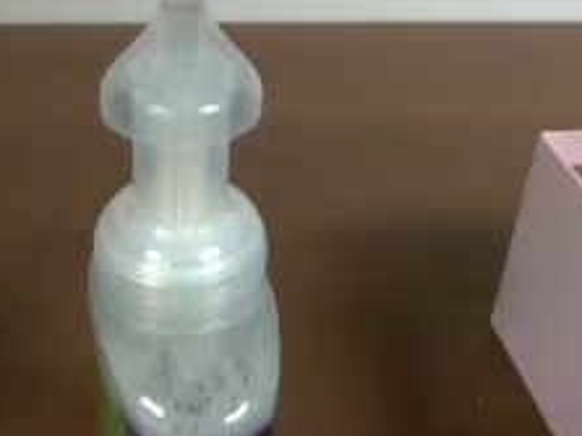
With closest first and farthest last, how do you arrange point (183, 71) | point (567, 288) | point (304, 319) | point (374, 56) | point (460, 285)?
point (183, 71) < point (567, 288) < point (304, 319) < point (460, 285) < point (374, 56)

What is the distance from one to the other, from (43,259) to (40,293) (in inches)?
0.92

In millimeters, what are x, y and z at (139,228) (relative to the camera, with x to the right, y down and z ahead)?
(-33, 2, 180)

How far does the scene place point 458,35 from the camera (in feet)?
2.047

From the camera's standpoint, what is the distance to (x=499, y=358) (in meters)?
0.356

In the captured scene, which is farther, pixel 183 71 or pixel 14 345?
pixel 14 345

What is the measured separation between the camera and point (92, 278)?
0.188 m

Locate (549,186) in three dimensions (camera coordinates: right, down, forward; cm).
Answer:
(9.1, -1.2, 31.3)

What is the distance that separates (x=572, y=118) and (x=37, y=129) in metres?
0.321

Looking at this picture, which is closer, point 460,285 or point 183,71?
point 183,71

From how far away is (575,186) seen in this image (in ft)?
0.960

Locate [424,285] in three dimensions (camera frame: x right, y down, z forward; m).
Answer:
(0.058, 0.029, 0.391)

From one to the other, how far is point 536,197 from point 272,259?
126 mm

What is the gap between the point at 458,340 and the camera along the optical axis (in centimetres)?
36.3

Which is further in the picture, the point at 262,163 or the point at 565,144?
the point at 262,163

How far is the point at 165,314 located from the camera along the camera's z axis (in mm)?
177

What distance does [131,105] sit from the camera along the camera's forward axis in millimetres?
169

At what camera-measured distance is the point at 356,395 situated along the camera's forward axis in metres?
0.334

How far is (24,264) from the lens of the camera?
38.1 centimetres

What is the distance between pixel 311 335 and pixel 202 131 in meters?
0.202

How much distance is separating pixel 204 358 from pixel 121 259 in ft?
0.090

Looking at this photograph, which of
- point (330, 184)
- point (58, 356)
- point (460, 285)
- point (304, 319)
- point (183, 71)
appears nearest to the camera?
point (183, 71)

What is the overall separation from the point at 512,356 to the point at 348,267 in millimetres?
82
